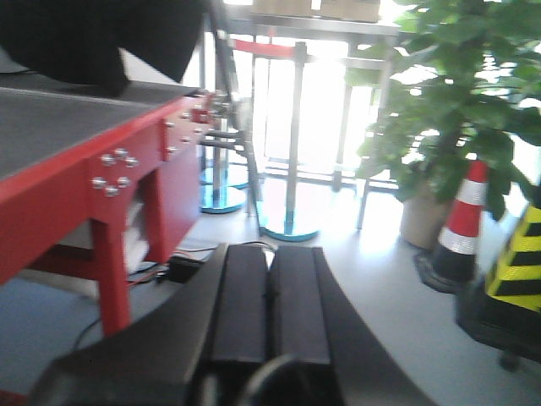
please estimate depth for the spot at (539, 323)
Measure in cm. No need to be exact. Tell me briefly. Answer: That's 135 cm.
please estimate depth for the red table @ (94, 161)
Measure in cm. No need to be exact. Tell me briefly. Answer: That's 64 cm.
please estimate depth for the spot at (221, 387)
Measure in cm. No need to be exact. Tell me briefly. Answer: That's 7 cm.
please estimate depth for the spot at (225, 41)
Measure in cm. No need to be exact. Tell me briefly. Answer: That's 107 cm.
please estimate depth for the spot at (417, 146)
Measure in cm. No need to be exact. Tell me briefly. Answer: That's 185 cm.
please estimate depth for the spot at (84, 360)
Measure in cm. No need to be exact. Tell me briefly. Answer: That's 6 cm.
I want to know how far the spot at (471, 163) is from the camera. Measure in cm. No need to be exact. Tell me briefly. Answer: Approximately 157 cm.
